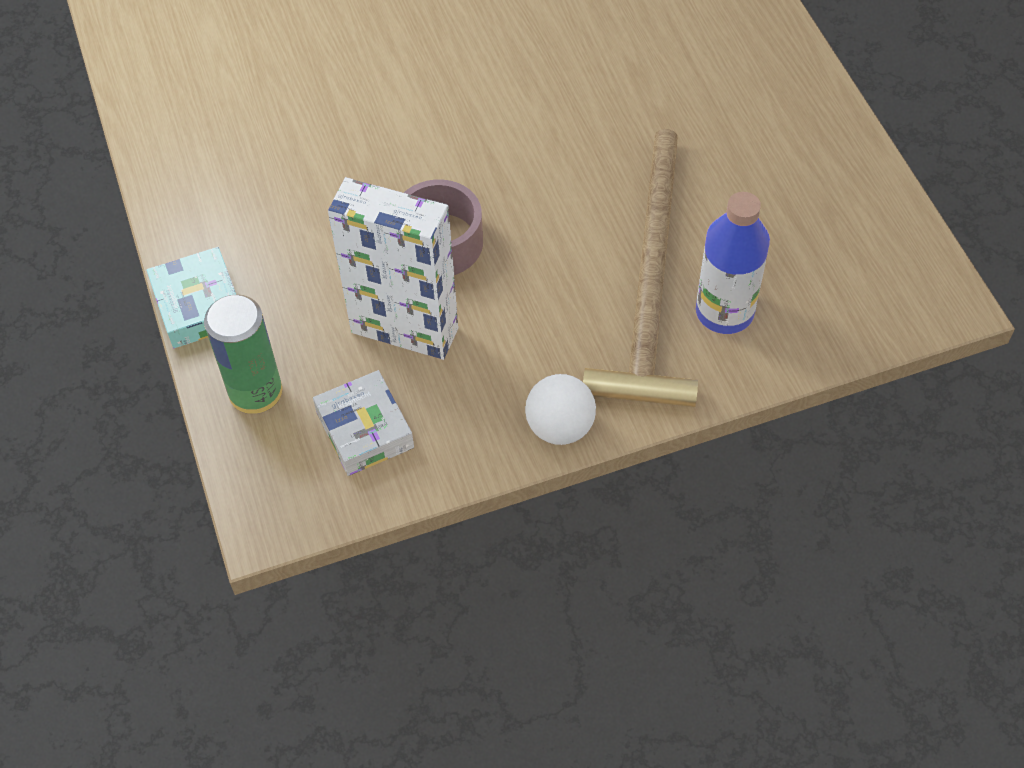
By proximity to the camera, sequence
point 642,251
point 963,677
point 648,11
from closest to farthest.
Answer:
point 642,251
point 648,11
point 963,677

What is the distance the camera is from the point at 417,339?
57.89 inches

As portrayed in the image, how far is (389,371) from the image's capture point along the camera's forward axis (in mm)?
1480

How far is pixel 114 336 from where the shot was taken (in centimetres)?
248.3

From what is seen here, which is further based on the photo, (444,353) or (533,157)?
(533,157)

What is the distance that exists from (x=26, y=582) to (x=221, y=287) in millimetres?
951

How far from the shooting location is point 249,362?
4.520 feet

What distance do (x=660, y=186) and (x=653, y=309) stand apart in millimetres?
157

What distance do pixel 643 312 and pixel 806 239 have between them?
0.21 meters

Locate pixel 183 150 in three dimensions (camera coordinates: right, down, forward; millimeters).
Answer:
(-361, -256, 1638)

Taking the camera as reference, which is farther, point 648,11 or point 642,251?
point 648,11

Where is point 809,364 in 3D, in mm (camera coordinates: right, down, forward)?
(294, -19, 1476)

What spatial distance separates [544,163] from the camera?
1620mm

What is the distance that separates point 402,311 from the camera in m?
1.44

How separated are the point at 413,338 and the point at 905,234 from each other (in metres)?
0.53

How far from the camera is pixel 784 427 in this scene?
236.8 centimetres

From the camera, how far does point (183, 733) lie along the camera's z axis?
2.12 m
